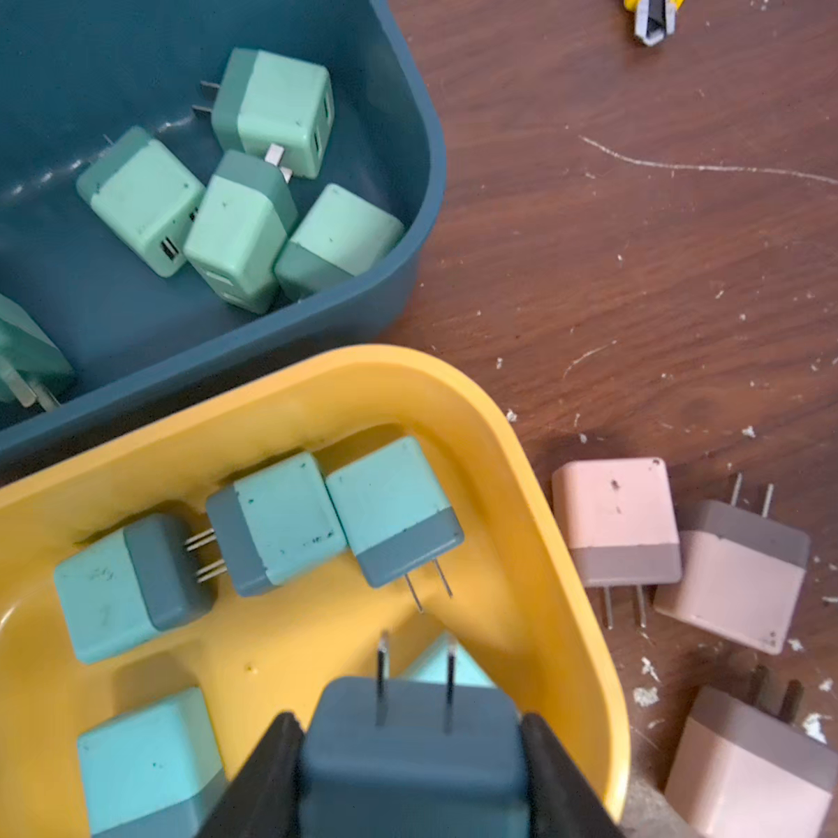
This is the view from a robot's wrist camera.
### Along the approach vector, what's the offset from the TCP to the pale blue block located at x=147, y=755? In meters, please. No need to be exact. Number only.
0.04

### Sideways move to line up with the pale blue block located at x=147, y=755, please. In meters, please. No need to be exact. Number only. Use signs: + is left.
+0.09

